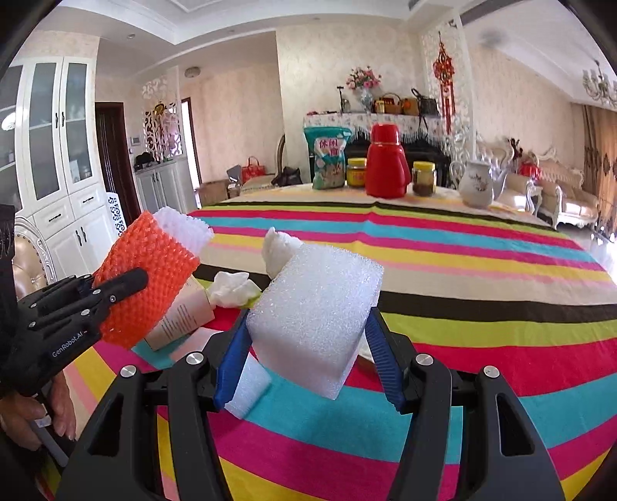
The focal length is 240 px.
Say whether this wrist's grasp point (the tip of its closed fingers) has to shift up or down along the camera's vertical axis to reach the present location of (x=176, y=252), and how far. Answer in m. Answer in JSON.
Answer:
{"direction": "up", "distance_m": 0.039}

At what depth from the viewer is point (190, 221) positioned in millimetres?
186

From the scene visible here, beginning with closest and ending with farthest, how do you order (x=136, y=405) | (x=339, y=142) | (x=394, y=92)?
1. (x=136, y=405)
2. (x=339, y=142)
3. (x=394, y=92)

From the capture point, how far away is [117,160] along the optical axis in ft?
7.555

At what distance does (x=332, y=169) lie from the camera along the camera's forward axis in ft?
2.650

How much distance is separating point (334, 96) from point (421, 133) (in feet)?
3.465

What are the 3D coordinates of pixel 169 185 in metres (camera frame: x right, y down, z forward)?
(-1.953, -0.961, 2.776)

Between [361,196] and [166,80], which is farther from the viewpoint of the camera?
[166,80]

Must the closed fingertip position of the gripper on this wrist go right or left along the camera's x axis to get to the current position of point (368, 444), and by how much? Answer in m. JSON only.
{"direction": "right", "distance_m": 0.043}

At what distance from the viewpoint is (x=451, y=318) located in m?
0.244

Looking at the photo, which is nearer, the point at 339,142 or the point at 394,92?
the point at 339,142

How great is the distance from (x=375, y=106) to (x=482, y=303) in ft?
8.375

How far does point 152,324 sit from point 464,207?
761mm

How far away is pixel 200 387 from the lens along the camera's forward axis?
0.200 feet

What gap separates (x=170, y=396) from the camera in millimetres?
52

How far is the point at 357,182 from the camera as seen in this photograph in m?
0.814

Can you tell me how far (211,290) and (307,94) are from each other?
2.735 meters

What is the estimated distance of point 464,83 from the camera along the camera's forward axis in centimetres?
144.9

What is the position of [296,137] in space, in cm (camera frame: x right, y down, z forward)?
(-16.7, -135.1, 250.8)

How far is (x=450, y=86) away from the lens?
1669 mm

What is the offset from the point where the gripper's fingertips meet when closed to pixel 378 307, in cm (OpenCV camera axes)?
(8.3, 2.9, 15.3)

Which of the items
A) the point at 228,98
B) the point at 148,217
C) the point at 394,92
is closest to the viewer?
the point at 148,217

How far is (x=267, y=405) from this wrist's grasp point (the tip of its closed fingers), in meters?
0.114

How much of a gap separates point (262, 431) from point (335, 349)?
0.130m

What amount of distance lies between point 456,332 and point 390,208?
436mm

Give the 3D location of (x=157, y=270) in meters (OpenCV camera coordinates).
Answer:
(-0.127, 0.013, 0.168)

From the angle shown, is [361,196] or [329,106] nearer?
[361,196]
